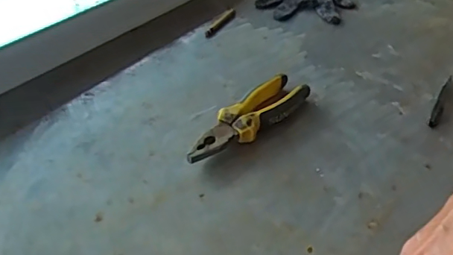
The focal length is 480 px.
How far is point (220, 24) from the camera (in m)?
0.766
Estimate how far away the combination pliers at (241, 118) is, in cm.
57.1
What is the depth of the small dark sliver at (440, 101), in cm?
63.4
